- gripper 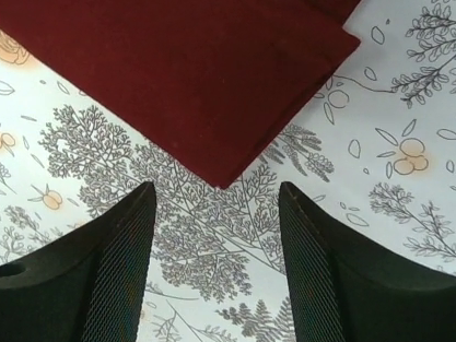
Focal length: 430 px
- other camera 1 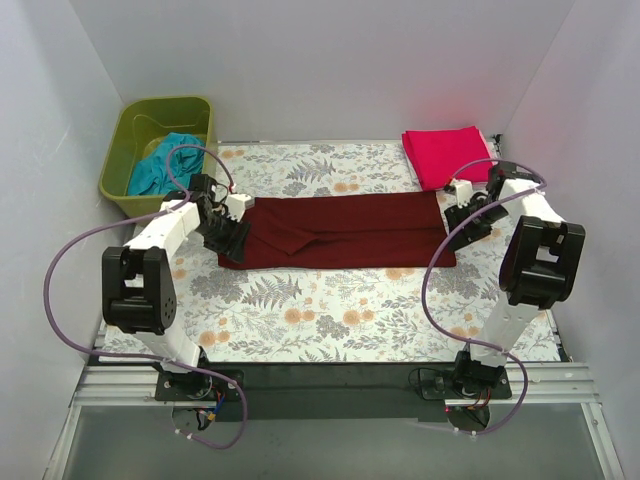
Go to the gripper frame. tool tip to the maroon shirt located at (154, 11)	78 millimetres
